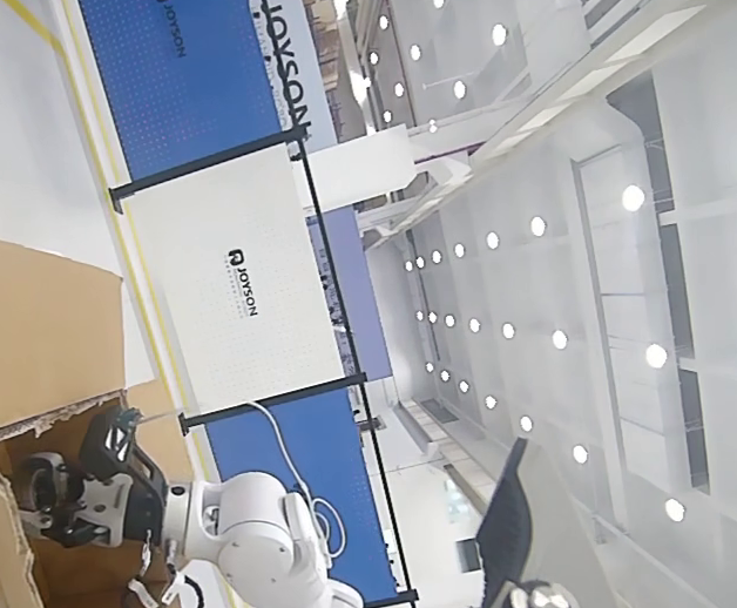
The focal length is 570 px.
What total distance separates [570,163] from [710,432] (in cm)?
278.0

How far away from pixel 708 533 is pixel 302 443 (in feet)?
13.405

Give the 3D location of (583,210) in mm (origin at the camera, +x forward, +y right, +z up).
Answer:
(6203, 2033, 856)

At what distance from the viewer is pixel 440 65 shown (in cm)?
751.4

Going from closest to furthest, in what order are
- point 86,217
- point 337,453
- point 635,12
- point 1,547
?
point 1,547
point 86,217
point 337,453
point 635,12

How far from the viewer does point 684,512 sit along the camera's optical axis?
5484 mm

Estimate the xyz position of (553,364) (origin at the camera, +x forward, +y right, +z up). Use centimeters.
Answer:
(700.6, 210.1, -71.8)

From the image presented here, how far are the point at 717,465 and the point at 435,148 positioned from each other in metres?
3.901

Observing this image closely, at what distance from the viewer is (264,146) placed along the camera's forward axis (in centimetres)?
314.9

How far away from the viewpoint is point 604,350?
6.177 meters

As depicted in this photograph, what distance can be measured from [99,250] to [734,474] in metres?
5.161

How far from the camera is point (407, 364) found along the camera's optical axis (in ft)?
25.230

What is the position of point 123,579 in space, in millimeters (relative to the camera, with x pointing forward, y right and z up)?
(552, -269, -305)

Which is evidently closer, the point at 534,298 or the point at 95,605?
the point at 95,605

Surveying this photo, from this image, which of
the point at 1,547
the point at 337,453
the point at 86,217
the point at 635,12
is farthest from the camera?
the point at 635,12

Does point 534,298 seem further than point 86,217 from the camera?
Yes

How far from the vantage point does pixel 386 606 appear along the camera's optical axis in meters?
3.412

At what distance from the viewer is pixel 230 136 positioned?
3.139 metres

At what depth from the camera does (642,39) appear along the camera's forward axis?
16.188 feet

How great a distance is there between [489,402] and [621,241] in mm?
2749

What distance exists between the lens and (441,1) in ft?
23.459

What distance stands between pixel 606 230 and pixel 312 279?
380.8 cm

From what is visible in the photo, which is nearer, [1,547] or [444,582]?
[1,547]
